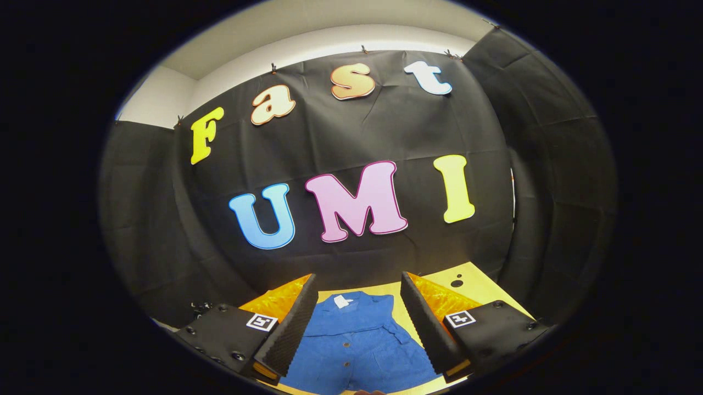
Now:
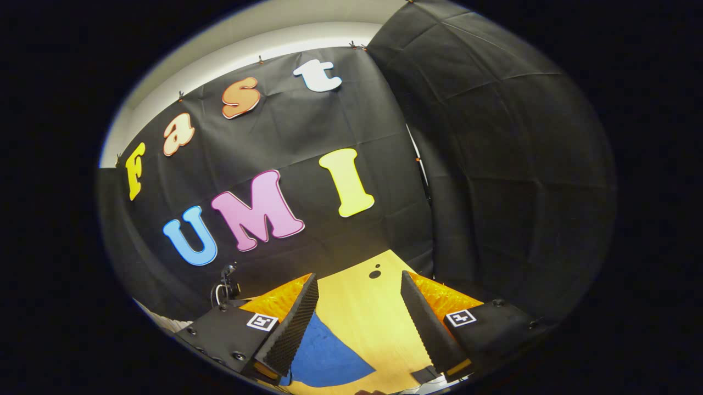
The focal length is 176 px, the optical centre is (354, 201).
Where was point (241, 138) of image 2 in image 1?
[354, 122]
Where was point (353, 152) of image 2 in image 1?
[464, 160]
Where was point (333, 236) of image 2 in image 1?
[427, 240]
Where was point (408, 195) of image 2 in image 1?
[499, 211]
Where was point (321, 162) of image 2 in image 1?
[435, 164]
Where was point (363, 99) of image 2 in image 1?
[471, 109]
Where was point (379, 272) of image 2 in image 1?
[461, 282]
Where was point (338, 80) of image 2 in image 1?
[449, 86]
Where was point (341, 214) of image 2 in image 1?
[445, 219]
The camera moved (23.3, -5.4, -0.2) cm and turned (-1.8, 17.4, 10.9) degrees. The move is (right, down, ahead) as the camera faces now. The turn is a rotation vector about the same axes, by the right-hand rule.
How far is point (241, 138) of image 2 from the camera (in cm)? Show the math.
Match in image 1: (354, 122)
Lens distortion: too large to triangulate
Depth ~ 61.7 cm
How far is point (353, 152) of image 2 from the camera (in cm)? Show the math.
Match in image 1: (464, 160)
Lens distortion: too large to triangulate
Depth ~ 78.5 cm
